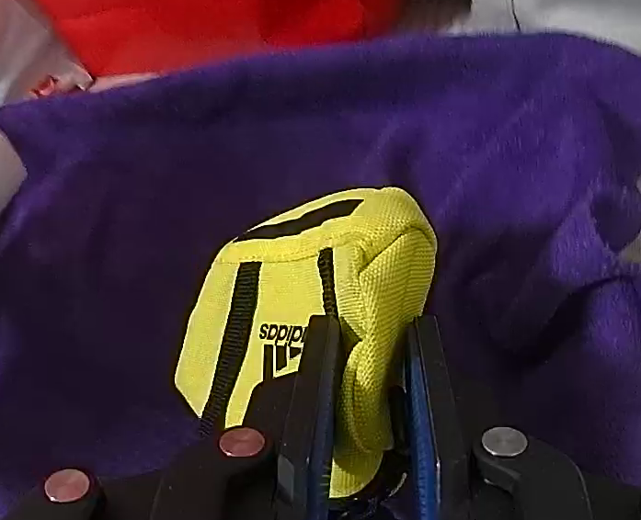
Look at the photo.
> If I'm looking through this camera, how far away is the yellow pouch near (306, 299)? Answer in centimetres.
~13.6 centimetres
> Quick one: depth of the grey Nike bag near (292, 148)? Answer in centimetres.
This image doesn't seem to have a grey Nike bag in it.
